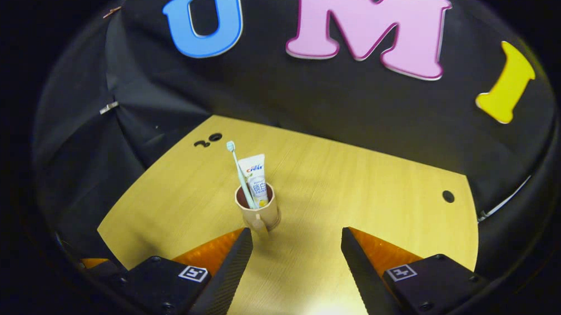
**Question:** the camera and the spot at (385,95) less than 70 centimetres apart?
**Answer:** yep

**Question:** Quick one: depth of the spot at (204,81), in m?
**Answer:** About 0.531 metres from the camera.

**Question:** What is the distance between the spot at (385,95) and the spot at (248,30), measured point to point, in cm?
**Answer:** approx 36.6 centimetres

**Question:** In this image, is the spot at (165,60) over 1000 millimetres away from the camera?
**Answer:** nope

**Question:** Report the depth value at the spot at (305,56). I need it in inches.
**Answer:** Approximately 13.2 inches.

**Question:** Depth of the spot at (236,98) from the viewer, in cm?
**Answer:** About 56.5 centimetres from the camera.

